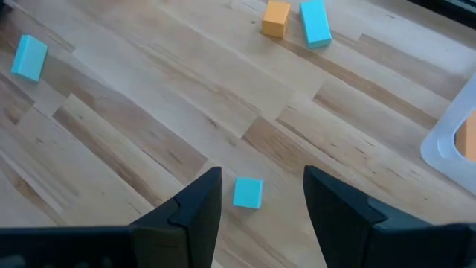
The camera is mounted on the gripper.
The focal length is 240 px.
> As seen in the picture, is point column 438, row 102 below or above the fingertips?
Above.
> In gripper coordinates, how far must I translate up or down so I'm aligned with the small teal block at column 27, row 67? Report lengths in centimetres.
Up: 2.6 centimetres.
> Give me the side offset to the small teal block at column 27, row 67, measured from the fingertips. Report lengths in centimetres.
Left: 32.5 centimetres.
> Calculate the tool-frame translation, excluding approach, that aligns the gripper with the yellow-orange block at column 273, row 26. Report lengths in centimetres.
Right: 2.9 centimetres and up: 7.8 centimetres.
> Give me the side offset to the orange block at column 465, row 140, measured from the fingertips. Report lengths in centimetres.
Right: 22.9 centimetres.
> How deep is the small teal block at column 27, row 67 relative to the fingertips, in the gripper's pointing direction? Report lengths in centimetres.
About 26.4 centimetres.
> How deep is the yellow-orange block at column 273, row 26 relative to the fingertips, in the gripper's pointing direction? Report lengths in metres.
About 0.243 metres.
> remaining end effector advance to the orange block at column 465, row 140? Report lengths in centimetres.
About 14.4 centimetres.
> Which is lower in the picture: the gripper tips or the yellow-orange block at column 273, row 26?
The gripper tips.
